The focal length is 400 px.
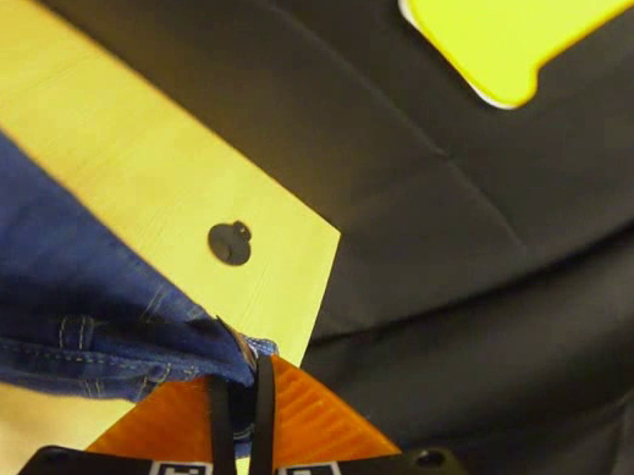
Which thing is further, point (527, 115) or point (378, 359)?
point (378, 359)

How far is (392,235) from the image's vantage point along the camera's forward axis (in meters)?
0.525

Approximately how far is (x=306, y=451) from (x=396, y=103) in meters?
0.333

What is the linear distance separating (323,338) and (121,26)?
2.198 feet

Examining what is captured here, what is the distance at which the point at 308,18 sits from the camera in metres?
0.278

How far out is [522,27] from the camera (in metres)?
0.240

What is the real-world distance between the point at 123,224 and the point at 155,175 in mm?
79

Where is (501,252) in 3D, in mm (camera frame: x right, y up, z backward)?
(253, -30, -491)

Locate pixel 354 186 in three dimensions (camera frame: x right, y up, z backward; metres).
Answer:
(0.046, 0.068, -0.461)

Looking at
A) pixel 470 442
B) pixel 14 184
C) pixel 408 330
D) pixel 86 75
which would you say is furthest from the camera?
pixel 408 330

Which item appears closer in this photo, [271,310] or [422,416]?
[271,310]

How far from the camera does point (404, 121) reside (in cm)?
35.6

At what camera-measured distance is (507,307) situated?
1.700 feet

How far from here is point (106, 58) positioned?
36.9cm

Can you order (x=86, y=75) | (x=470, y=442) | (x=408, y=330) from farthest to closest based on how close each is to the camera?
(x=408, y=330), (x=470, y=442), (x=86, y=75)

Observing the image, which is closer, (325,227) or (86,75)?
(86,75)

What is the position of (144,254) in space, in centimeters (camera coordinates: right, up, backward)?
(-16.2, -2.2, -34.4)

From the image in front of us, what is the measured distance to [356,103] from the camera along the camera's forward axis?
351mm

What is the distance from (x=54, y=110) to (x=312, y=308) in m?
0.395

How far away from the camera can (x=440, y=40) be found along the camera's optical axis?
0.886 feet

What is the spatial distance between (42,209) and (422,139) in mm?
366

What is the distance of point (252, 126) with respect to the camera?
0.416 metres

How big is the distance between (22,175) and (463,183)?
17.47 inches
